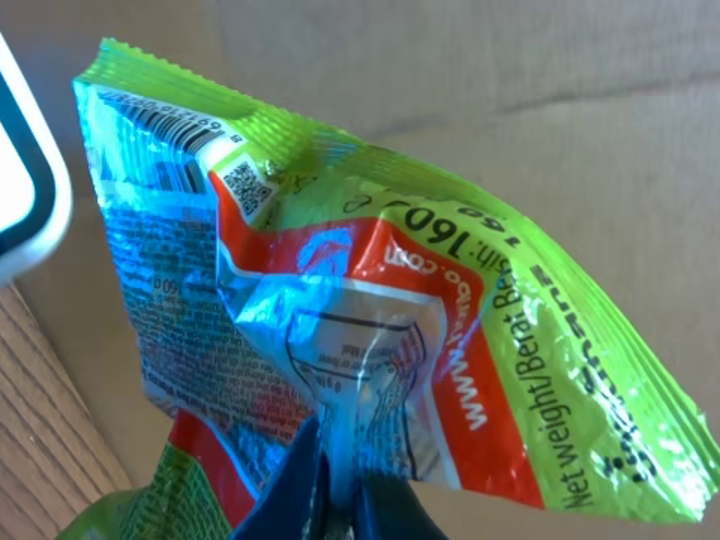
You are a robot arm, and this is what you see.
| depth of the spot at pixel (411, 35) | 17.6 cm |
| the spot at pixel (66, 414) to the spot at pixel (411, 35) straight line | 23.8 cm |
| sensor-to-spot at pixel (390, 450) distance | 7.8 cm |
